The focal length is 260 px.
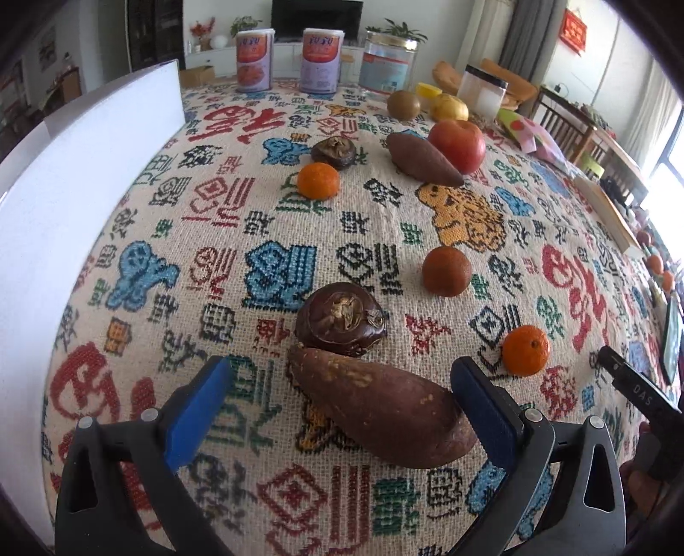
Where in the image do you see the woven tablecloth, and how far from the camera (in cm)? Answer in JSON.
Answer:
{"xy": [240, 223], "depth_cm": 17.6}

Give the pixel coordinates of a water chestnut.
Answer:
(341,319)

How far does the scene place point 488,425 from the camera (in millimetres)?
71

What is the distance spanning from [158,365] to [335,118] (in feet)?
1.093

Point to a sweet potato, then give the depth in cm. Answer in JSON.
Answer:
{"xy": [381, 406], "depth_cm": 9.0}

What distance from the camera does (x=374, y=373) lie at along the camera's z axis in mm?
98

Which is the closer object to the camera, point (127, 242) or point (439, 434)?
point (439, 434)

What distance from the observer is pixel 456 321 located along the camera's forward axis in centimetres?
15.2

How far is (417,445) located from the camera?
8.4 centimetres

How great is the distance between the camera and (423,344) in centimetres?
14.1

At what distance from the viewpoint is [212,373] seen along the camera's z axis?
9.1cm

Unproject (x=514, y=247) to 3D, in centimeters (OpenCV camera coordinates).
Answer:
(16.0, -3.2, 20.2)

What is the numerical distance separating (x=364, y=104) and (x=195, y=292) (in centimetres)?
37.3

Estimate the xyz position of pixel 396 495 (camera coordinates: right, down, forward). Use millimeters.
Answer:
(27, 101, 94)

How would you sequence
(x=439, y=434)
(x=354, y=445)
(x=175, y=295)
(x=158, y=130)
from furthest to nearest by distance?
(x=158, y=130)
(x=175, y=295)
(x=354, y=445)
(x=439, y=434)

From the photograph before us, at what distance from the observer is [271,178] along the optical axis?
208 millimetres

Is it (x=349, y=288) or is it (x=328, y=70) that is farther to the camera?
(x=328, y=70)

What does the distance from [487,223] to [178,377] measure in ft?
0.856

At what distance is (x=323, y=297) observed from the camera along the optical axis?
0.126m

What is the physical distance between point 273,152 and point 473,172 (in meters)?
0.229
